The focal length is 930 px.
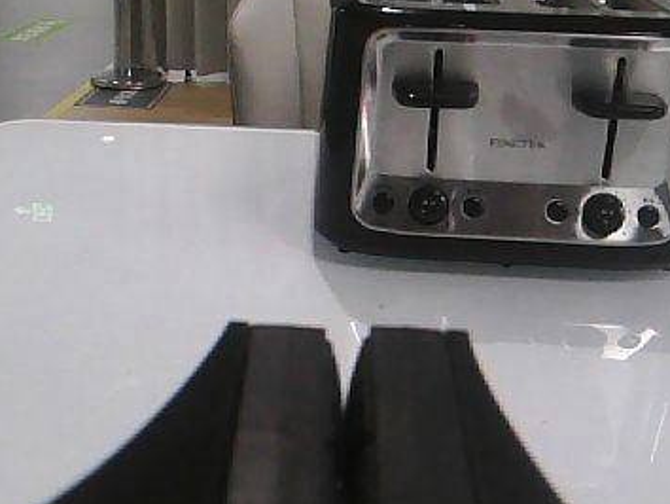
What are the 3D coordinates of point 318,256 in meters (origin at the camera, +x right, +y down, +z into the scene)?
(-0.011, 0.003, 0.652)

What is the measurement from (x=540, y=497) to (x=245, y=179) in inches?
28.61

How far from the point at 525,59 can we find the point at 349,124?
0.12 meters

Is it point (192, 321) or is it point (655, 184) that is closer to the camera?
point (192, 321)

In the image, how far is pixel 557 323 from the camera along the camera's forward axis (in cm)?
57.6

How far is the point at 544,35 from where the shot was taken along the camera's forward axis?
57.4cm

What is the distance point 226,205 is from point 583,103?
29.5cm

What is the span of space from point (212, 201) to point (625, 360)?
35.3 cm

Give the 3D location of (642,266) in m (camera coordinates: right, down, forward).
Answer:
(0.207, 0.009, 0.627)

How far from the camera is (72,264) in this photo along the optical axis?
2.063 ft

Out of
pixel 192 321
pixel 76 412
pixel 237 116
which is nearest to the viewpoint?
pixel 76 412

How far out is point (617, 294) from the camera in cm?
61.5

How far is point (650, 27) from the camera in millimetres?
574

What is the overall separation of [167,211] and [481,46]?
284 mm

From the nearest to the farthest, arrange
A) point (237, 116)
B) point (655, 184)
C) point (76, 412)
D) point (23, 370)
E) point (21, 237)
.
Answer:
point (76, 412) < point (23, 370) < point (655, 184) < point (21, 237) < point (237, 116)

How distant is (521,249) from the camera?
621mm

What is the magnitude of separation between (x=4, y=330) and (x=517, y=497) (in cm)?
50.3

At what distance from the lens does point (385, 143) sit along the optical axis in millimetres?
609

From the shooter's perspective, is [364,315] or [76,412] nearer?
[76,412]

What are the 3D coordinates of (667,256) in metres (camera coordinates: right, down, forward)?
(0.222, 0.003, 0.623)

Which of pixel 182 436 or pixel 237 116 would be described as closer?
pixel 182 436

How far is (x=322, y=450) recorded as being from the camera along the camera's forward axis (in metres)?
0.09

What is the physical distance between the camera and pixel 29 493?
414 millimetres
